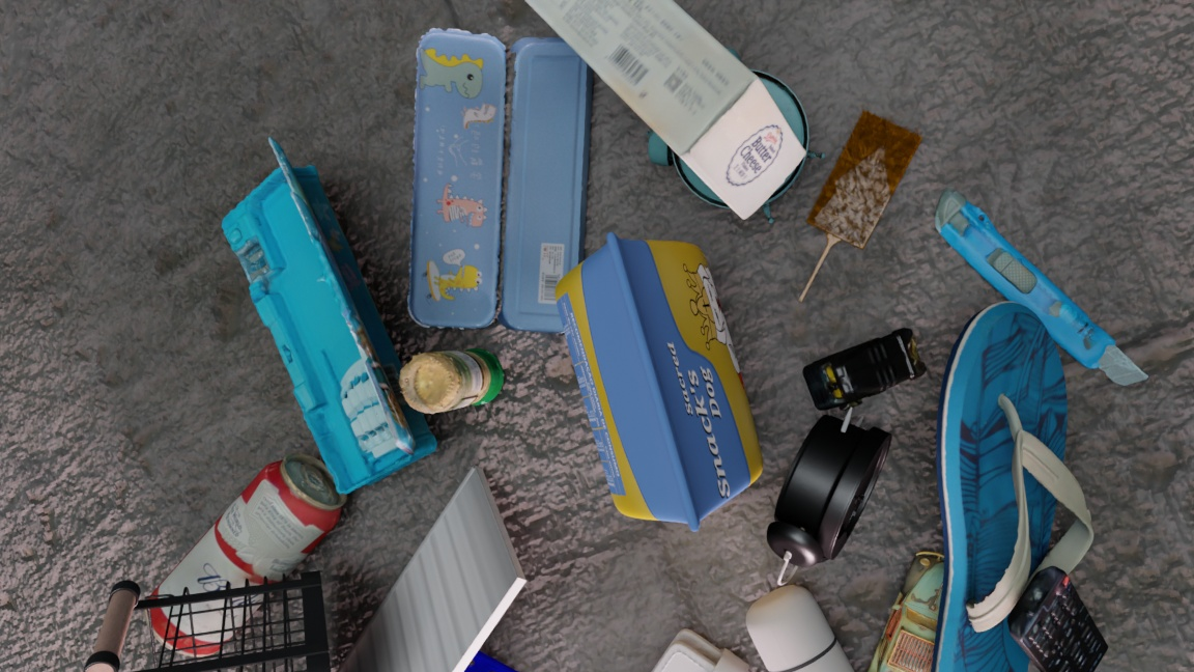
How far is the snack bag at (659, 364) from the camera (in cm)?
56.5
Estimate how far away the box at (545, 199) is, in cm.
67.5
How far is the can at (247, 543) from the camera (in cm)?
71.3
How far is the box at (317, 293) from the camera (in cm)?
65.8
